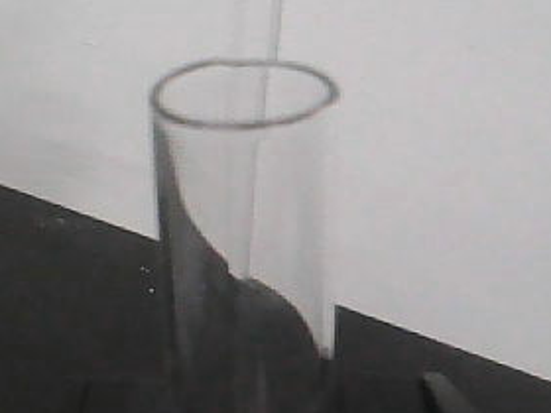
Find the distance between the tube at pixel 244,317 and pixel 428,122. (Unit: cm) Roughly is fine. Use a full sentence.
The actual distance between the tube at pixel 244,317 and pixel 428,122 is close to 67 cm.
How far back from the lens is pixel 351,61 in cm? Roughly is fine. Use a full sentence.
The camera depth at pixel 351,61 is 77 cm.
